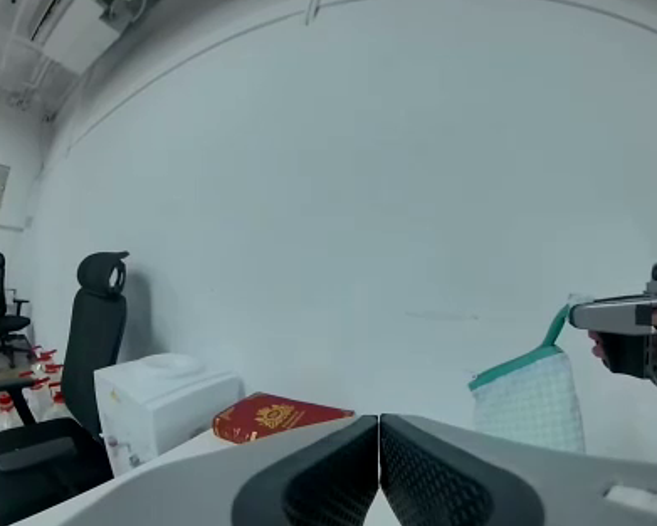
Q: Along the viewing direction, how far away is the spot at pixel column 200, row 217, in meters? Reply in plain English.
A: Its depth is about 0.851 m.
Q: Is the spot at pixel column 236, row 241 farther from the camera than the spot at pixel column 518, row 241, or is it the other way around? Reply in plain English.
A: The spot at pixel column 236, row 241.
Q: The spot at pixel column 236, row 241 from the spot at pixel column 239, row 325, distance, in meters? Reply in plain English.
A: About 0.248 m apart.
Q: How far from the camera would you say the spot at pixel column 315, row 56 is, in meters? Reply in plain English.
A: The spot at pixel column 315, row 56 sits about 0.754 m away.
Q: the depth at the spot at pixel column 424, row 189, in meters? Reply in plain English.
A: About 0.559 m from the camera.
